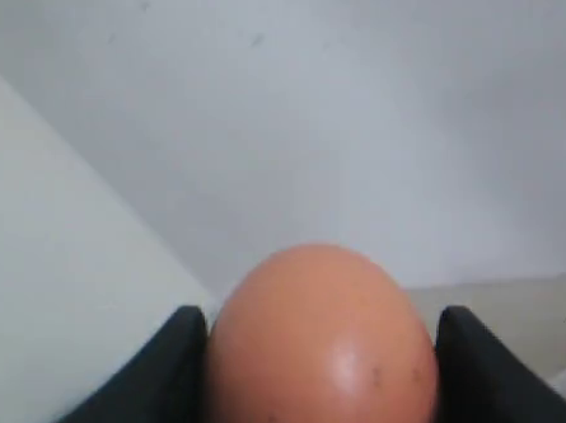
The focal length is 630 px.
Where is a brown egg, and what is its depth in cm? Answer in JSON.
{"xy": [319, 417], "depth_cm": 9.1}
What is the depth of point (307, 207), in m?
0.714
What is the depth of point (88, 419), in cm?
7.9
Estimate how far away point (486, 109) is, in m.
0.480
